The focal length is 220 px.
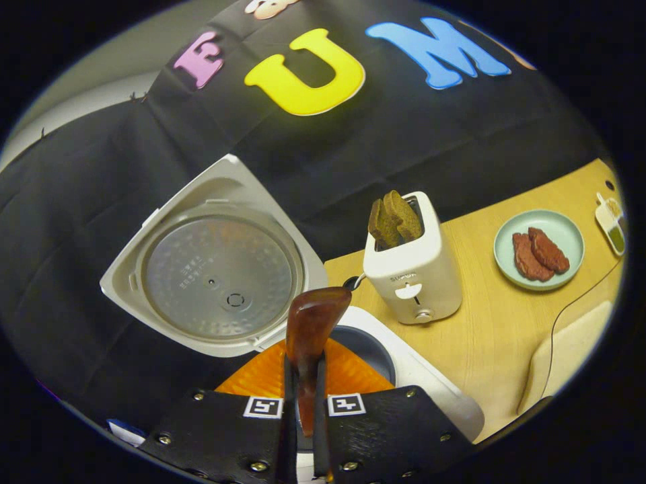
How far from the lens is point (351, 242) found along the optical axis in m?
0.770

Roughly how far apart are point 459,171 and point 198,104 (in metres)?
0.854

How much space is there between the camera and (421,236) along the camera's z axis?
29.2 cm

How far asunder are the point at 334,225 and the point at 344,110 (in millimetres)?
421

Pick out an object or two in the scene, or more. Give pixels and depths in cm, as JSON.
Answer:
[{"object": "toaster", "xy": [414, 275], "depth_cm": 26.4}, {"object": "wooden spoon", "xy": [310, 323], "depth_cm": 9.0}, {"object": "rice cooker", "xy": [219, 275], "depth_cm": 20.3}]

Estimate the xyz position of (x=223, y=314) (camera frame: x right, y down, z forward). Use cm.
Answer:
(-11.6, 9.7, 22.2)

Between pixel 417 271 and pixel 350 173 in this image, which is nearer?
pixel 417 271

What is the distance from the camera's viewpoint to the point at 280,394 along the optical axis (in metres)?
0.068

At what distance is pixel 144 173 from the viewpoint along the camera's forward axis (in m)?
0.659

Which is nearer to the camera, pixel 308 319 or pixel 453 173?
pixel 308 319

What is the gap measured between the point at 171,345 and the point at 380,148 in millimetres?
1086

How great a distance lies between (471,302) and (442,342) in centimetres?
9.7

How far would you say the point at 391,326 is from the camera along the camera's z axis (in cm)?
38.5

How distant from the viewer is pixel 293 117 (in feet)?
1.697

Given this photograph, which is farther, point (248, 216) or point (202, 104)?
point (202, 104)

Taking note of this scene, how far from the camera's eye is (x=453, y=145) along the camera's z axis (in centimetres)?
43.5

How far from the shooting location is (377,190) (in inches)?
23.54

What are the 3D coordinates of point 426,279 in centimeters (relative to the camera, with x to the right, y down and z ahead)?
(14.2, 5.6, 26.5)
